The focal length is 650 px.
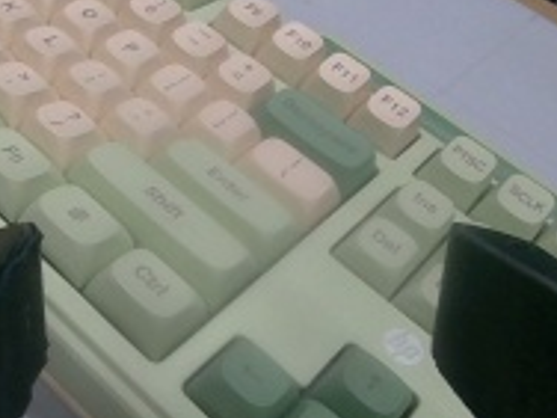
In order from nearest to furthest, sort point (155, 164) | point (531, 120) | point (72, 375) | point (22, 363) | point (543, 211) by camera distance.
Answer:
point (22, 363) → point (72, 375) → point (155, 164) → point (543, 211) → point (531, 120)

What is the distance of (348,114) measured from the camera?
8.04 inches

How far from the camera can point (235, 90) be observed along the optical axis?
19.0 cm

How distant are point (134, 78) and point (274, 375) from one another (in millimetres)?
98

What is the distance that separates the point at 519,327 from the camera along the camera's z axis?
0.086 metres

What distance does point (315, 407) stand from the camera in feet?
0.422

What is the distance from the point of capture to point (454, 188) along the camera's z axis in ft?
0.637

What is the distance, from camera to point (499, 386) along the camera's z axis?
3.50 inches

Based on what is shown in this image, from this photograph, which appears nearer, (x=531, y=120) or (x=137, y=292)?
(x=137, y=292)

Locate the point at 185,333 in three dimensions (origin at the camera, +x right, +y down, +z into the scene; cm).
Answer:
(-2.0, 2.7, 13.7)

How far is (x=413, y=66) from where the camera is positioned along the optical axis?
12.43 inches

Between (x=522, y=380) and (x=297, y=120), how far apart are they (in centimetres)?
11.7

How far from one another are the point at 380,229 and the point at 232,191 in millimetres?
40

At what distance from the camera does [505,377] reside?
0.088 m

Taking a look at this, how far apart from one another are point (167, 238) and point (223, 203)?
0.019 meters

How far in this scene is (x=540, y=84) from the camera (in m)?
0.349

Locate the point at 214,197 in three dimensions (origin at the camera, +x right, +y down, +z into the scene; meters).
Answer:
(-0.016, -0.003, 0.159)

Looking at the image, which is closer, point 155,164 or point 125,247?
point 125,247

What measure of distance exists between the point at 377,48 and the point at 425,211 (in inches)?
6.13

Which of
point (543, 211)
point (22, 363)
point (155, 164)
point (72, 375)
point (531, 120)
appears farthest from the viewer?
point (531, 120)

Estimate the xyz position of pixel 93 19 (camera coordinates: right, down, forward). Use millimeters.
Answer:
(-56, -57, 192)

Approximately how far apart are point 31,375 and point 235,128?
0.347ft
